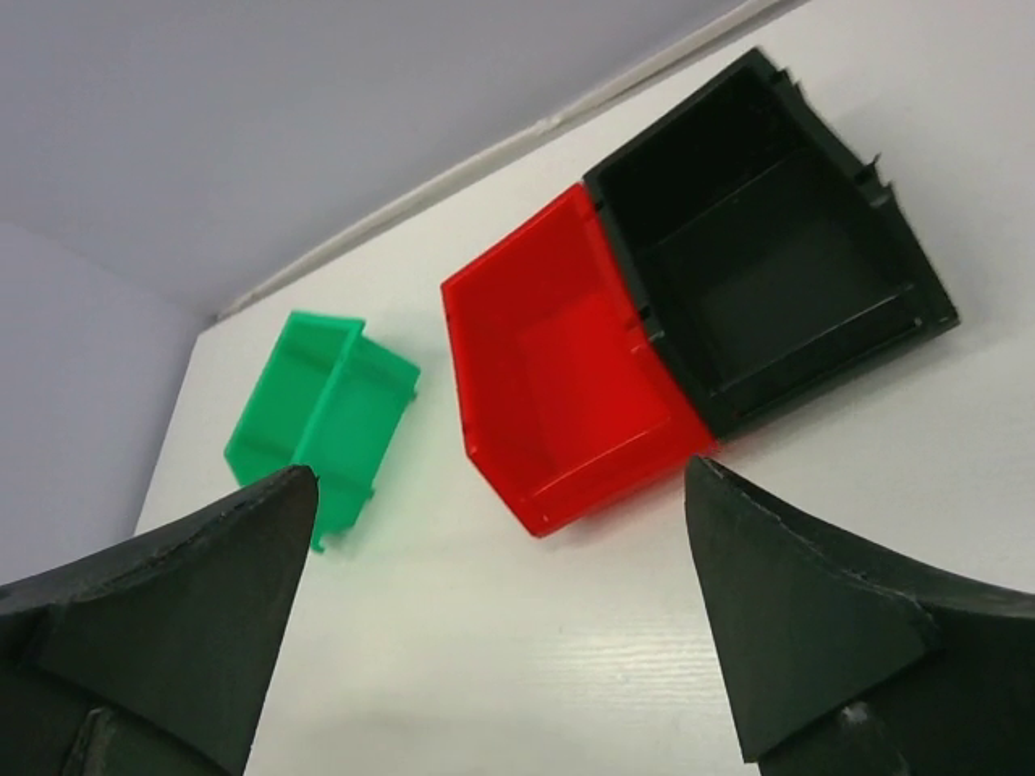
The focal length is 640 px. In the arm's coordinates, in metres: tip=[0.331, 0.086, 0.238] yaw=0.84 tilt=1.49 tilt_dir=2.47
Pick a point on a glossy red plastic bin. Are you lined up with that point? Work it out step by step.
Glossy red plastic bin: pixel (576, 416)
Going straight down, the gripper lands at: (801, 641)
Gap right in the picture ≈ -0.105 m
Gap up in the picture ≈ 0.156 m
Picture right, in the arm's axes = (cos(yaw), sin(yaw)) = (cos(0.84), sin(0.84)) = (0.667, 0.745)
Picture up, in the arm's axes = (-sin(yaw), cos(yaw)) = (-0.745, 0.667)
Move = gap right * picture right + gap up * picture up = -0.105 * (0.667, 0.745) + 0.156 * (-0.745, 0.667) = (-0.186, 0.026) m
New position = tip + move = (0.331, 0.086) + (-0.186, 0.026) = (0.145, 0.112) m
Length of the move = sqrt((-0.186)^2 + 0.026^2) = 0.188 m
Lined up (within 0.02 m)? 0.188 >= 0.02, so no
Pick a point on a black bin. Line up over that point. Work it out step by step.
Black bin: pixel (773, 265)
Going straight down, the gripper lands at: (801, 641)
Gap right in the picture ≈ 0.039 m (as if seen from straight overhead; perspective puts the point's pixel left of the landing spot)
Gap up in the picture ≈ 0.202 m
Picture right, in the arm's axes = (cos(yaw), sin(yaw)) = (cos(0.84), sin(0.84)) = (0.667, 0.745)
Picture up, in the arm's axes = (-sin(yaw), cos(yaw)) = (-0.745, 0.667)
Move = gap right * picture right + gap up * picture up = 0.039 * (0.667, 0.745) + 0.202 * (-0.745, 0.667) = (-0.124, 0.164) m
New position = tip + move = (0.331, 0.086) + (-0.124, 0.164) = (0.207, 0.250) m
Length of the move = sqrt((-0.124)^2 + 0.164^2) = 0.206 m
Lined up before moving (within 0.02 m)? 0.206 >= 0.02, so no
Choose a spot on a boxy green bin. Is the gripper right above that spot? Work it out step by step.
Boxy green bin: pixel (332, 395)
Going straight down, the gripper lands at: (801, 641)
Gap right in the picture ≈ -0.271 m
Gap up in the picture ≈ 0.203 m
Picture right, in the arm's axes = (cos(yaw), sin(yaw)) = (cos(0.84), sin(0.84)) = (0.667, 0.745)
Picture up, in the arm's axes = (-sin(yaw), cos(yaw)) = (-0.745, 0.667)
Move = gap right * picture right + gap up * picture up = -0.271 * (0.667, 0.745) + 0.203 * (-0.745, 0.667) = (-0.332, -0.066) m
New position = tip + move = (0.331, 0.086) + (-0.332, -0.066) = (-0.001, 0.020) m
Length of the move = sqrt((-0.332)^2 + (-0.066)^2) = 0.338 m
Lined up (within 0.02 m)? 0.338 >= 0.02, so no
